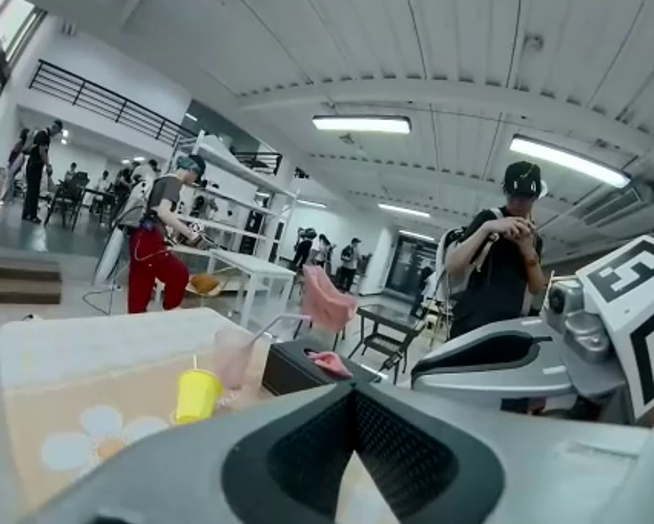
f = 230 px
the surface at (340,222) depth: 4.72 m
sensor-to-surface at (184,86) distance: 2.36 m
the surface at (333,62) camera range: 1.88 m
